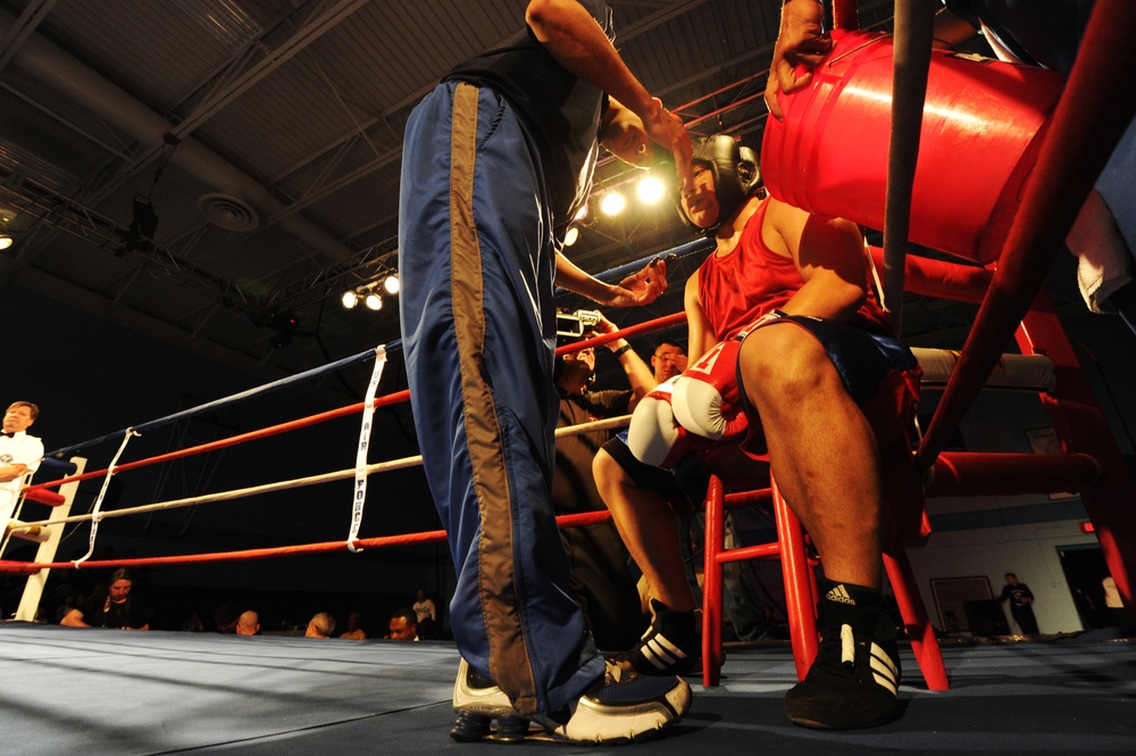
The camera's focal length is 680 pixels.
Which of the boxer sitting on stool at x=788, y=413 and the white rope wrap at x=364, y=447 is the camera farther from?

The white rope wrap

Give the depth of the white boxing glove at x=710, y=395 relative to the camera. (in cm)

~148.2 cm

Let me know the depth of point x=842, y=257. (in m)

~1.602 m

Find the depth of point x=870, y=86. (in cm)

~128.7 cm

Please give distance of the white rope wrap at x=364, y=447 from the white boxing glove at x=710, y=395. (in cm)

~169.0 cm

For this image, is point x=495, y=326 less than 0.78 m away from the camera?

No

